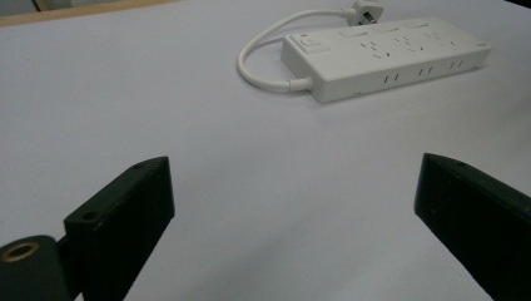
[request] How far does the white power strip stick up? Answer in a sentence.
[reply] The white power strip stands 27 millimeters high.
